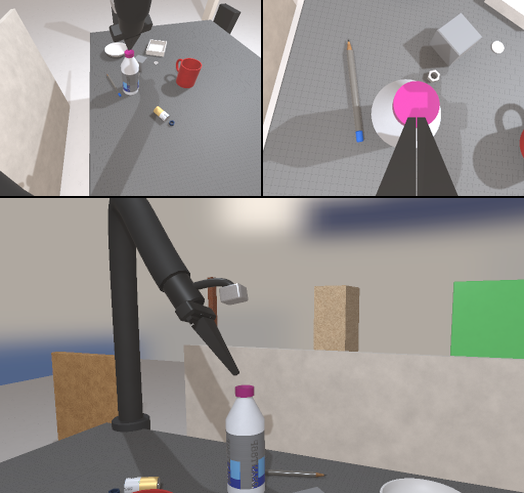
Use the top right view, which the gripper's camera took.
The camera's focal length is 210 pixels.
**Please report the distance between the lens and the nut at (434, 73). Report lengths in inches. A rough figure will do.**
~12 in

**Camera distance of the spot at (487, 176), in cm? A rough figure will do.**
~29 cm

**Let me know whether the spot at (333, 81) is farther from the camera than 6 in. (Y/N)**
Y

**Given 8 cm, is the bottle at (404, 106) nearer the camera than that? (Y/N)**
N

